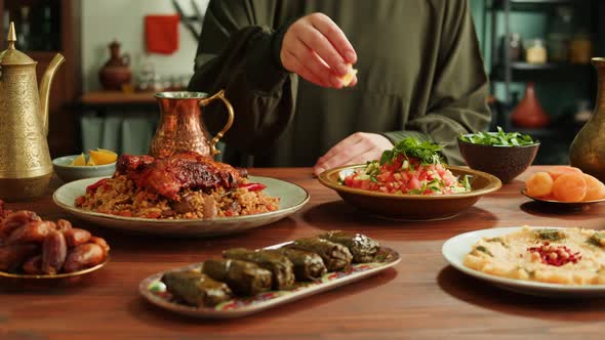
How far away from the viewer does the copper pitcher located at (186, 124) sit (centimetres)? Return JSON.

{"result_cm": 180.5}

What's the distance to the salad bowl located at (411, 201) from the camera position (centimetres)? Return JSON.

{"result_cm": 162.1}

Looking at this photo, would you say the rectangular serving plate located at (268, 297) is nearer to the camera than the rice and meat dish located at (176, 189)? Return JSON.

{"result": true}

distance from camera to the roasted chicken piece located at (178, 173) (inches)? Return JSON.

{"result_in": 61.9}

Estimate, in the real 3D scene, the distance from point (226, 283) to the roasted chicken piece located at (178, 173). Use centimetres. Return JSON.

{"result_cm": 30.0}

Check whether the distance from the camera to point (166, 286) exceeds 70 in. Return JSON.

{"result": false}

